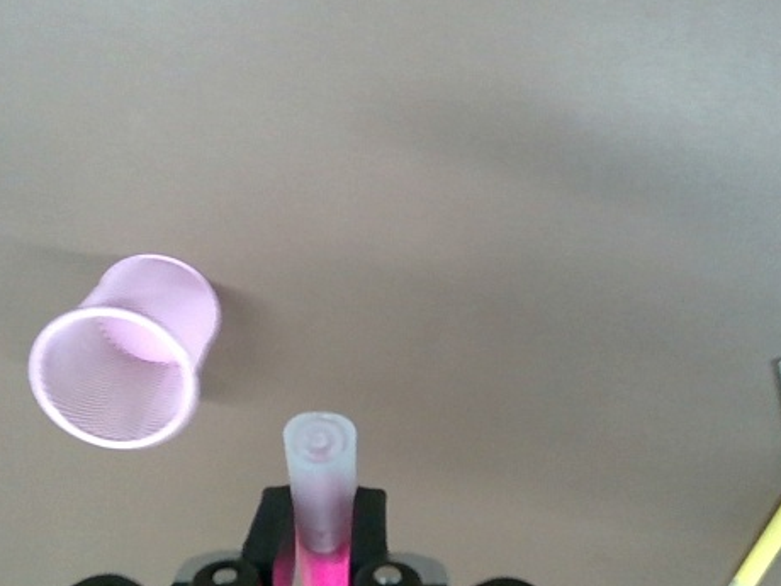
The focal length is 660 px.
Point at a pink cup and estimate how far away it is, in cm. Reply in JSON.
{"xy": [114, 366], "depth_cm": 44.0}
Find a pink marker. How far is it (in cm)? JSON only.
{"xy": [318, 439], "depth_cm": 13.9}
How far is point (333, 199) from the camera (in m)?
0.43
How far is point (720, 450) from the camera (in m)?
0.52
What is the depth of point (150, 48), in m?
0.39
